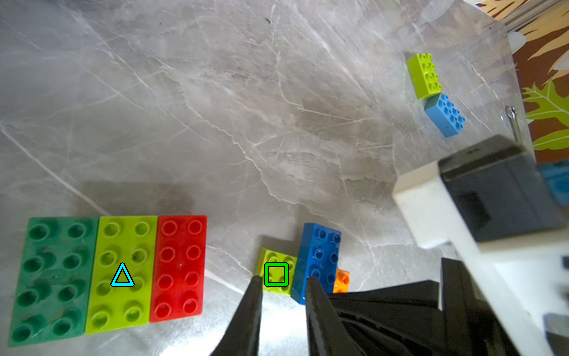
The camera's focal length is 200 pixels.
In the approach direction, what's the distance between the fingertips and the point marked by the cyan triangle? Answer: 2.2 cm
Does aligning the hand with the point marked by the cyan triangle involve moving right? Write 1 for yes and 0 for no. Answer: 0
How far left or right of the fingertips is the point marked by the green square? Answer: 0.6 cm to the left
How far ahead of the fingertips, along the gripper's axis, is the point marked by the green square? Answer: 6.1 cm
